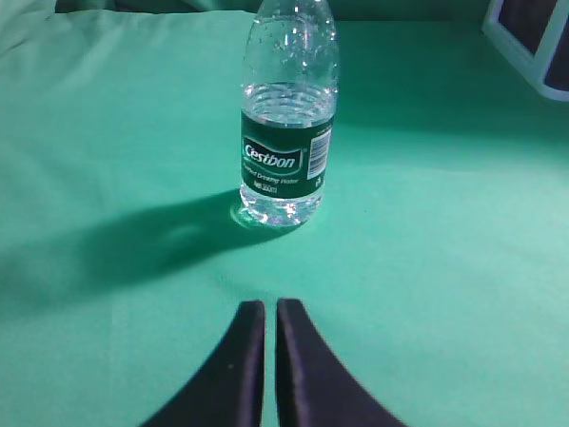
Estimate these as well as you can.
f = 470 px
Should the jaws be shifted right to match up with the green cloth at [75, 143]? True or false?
false
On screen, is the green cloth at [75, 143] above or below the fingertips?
above
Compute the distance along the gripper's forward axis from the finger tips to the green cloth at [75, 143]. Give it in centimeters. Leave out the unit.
31.1
